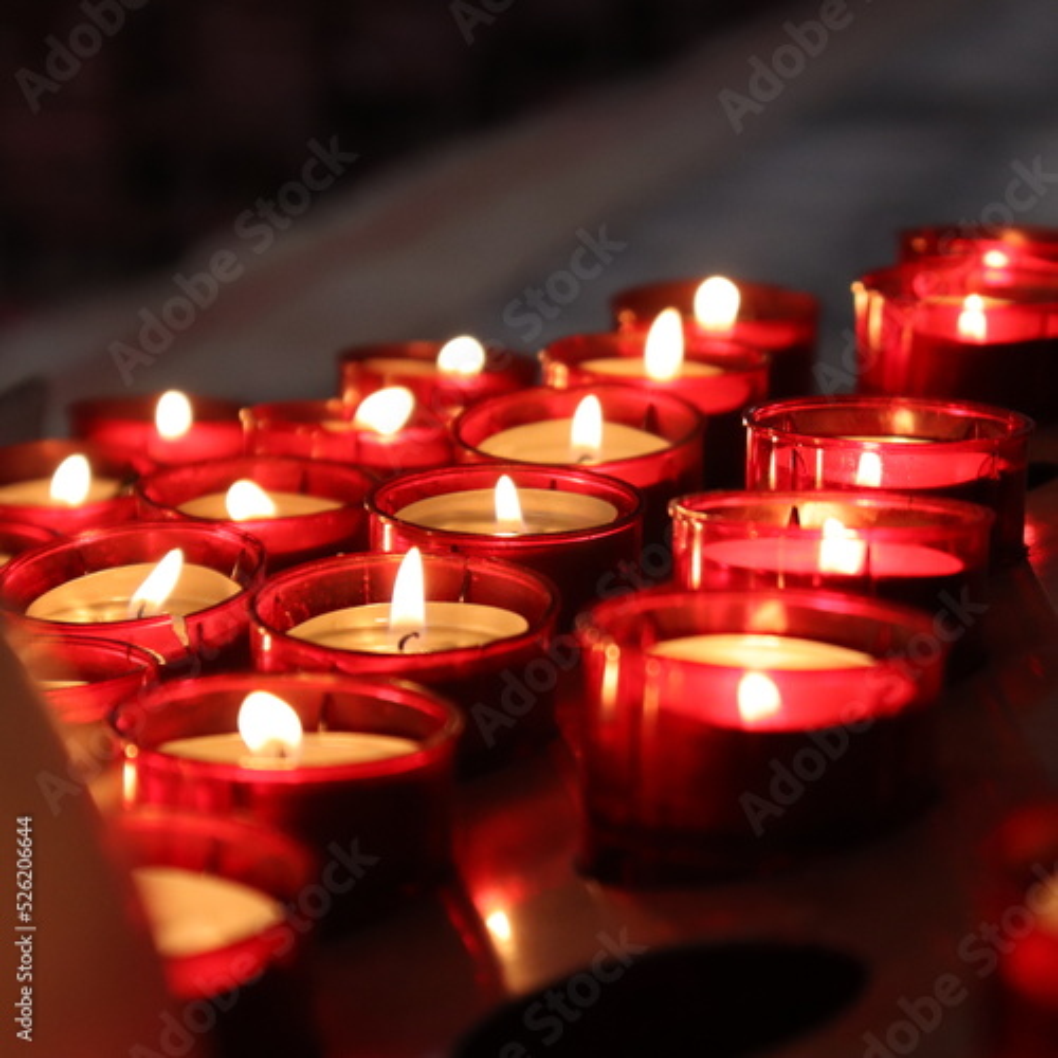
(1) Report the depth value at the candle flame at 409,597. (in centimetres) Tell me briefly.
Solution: The depth at the candle flame at 409,597 is 46.3 centimeters.
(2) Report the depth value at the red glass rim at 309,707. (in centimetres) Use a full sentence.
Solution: The depth at the red glass rim at 309,707 is 42.4 centimeters.
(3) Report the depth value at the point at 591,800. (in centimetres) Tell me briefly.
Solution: The depth at the point at 591,800 is 42.4 centimeters.
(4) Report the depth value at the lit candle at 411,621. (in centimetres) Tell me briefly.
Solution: The depth at the lit candle at 411,621 is 46.1 centimeters.
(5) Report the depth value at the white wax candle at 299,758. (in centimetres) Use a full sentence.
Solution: The depth at the white wax candle at 299,758 is 41.1 centimeters.
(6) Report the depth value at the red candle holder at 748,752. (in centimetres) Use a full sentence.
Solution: The depth at the red candle holder at 748,752 is 40.8 centimeters.
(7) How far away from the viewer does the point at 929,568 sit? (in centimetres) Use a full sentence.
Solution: The estimated depth of the point at 929,568 from the camera is 46.4 centimeters.
